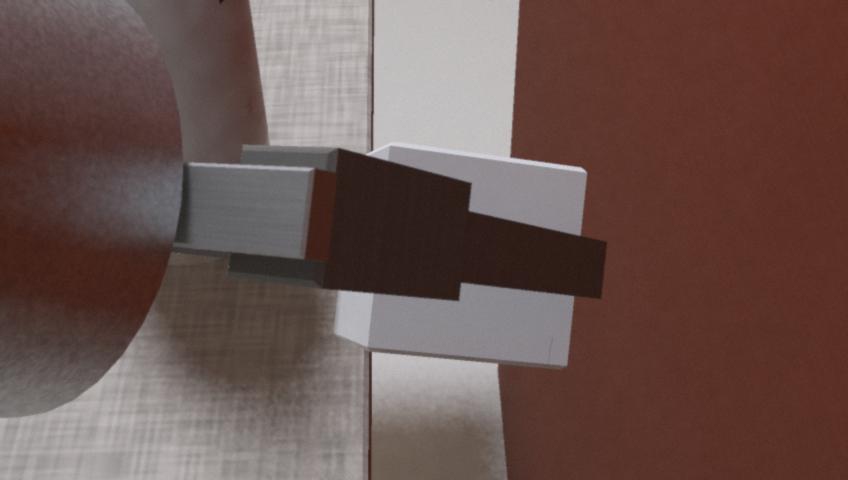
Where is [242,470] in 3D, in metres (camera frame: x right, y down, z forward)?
(-0.067, 0.085, 0.413)

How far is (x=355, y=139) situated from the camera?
0.541m

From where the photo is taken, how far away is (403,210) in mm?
171

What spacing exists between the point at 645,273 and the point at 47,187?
34.6 centimetres

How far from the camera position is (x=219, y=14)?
1.350 ft

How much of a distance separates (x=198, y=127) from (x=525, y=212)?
8.00 inches

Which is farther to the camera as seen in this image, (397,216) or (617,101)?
(617,101)

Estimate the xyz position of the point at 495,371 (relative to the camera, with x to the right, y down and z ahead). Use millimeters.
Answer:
(82, 152, 1298)

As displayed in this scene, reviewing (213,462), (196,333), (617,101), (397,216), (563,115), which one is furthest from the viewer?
(563,115)

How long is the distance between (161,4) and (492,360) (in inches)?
7.84

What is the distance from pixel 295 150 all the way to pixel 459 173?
0.109 meters

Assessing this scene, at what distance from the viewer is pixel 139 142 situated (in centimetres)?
15.4

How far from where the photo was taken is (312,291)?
47.4cm

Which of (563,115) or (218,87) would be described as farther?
(563,115)

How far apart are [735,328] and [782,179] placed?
0.202ft

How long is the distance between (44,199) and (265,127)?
1.111 feet

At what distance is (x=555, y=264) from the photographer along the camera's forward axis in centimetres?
23.9

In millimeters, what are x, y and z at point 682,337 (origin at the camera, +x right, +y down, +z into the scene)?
(91, 34, 398)

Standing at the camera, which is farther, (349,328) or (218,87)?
(218,87)

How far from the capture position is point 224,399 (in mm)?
436

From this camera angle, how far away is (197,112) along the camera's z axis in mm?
430

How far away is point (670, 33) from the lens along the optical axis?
0.404 m

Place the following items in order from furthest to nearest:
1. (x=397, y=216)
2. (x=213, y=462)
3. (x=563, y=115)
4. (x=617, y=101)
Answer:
(x=563, y=115)
(x=617, y=101)
(x=213, y=462)
(x=397, y=216)
